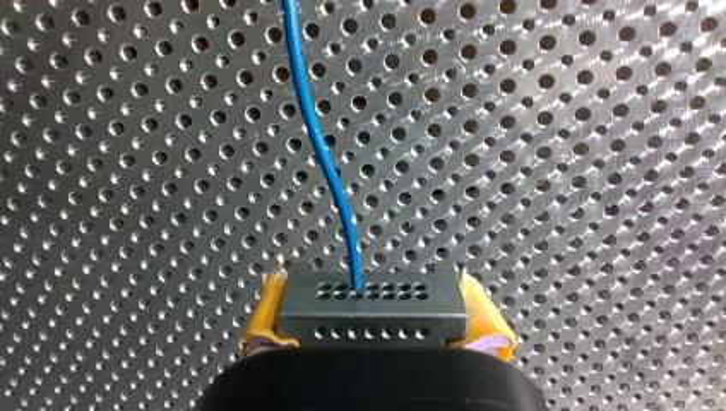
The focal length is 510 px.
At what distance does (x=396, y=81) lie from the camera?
10.96 inches

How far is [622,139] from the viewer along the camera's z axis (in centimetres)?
28.8

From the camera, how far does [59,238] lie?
0.330 metres

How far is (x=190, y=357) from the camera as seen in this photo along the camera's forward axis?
36.7 cm

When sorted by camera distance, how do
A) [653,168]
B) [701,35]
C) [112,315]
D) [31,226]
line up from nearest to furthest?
[701,35] → [653,168] → [31,226] → [112,315]

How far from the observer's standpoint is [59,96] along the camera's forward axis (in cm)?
29.0

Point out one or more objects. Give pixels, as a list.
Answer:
- grey rectangular connector (372, 309)
- thin blue cable (321, 146)

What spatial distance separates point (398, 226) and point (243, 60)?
13.0 cm

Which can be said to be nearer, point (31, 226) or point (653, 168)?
point (653, 168)

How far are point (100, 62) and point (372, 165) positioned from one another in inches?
6.28

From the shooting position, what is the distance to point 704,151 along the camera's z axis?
29.3 cm

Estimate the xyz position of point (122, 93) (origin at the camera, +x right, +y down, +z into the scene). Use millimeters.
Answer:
(-135, -70, 287)

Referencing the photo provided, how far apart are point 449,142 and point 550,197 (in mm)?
69

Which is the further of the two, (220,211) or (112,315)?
(112,315)

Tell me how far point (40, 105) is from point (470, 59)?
242mm

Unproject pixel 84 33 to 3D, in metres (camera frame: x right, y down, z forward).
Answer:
(-0.149, -0.099, 0.274)

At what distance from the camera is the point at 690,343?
34.5 cm

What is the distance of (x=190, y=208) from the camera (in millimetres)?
317
